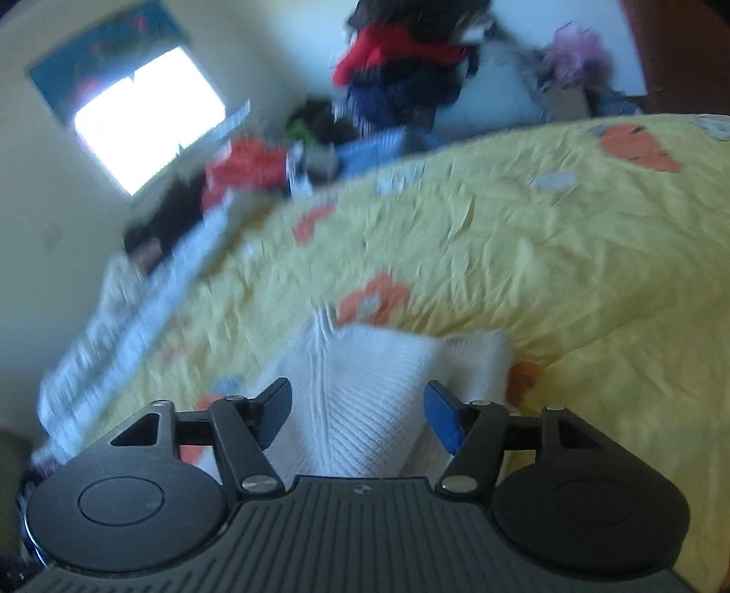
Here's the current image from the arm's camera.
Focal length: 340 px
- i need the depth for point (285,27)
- 1.959 metres
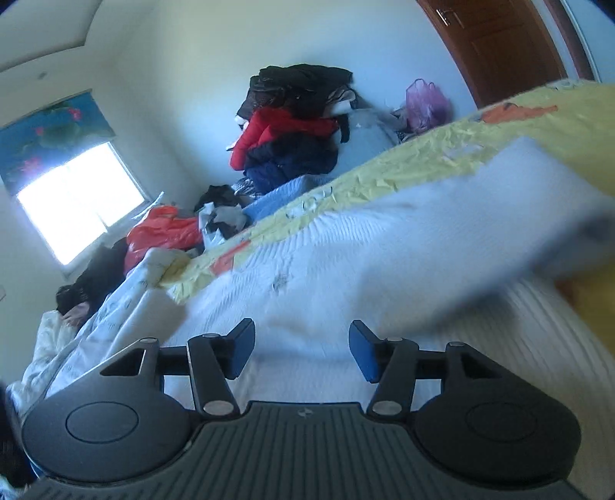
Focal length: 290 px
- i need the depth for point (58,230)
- 1.613 metres
